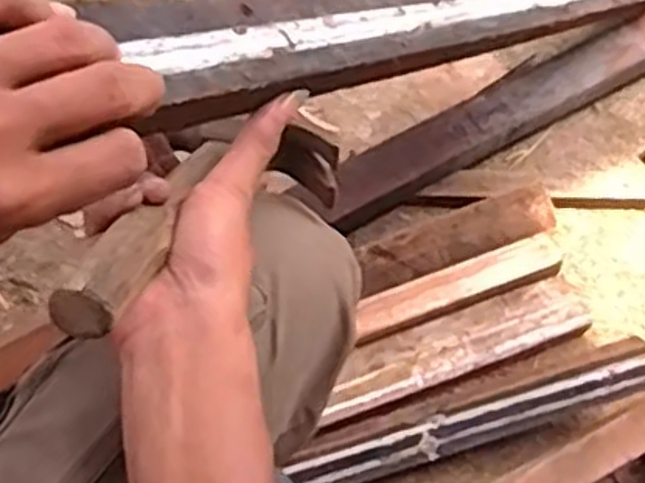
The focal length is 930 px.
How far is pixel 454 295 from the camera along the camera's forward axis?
92.7 centimetres

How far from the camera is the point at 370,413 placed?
0.89 metres

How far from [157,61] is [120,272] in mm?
87

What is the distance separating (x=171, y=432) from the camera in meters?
0.39

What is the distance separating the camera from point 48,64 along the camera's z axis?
30.1 centimetres

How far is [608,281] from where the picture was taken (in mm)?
998

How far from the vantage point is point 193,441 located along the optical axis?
0.39m

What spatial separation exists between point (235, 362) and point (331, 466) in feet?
1.65

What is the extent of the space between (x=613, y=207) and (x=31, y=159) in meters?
0.83

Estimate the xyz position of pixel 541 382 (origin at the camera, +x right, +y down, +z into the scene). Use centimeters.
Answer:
(20.6, 13.3, 87.0)

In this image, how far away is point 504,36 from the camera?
673 mm

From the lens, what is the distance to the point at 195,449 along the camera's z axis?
38.5cm

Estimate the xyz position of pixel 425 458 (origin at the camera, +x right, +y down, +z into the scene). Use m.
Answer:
(0.097, 0.205, 0.874)

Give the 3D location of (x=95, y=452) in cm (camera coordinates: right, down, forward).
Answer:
(-10.9, 10.2, 45.0)

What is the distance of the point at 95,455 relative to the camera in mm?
450
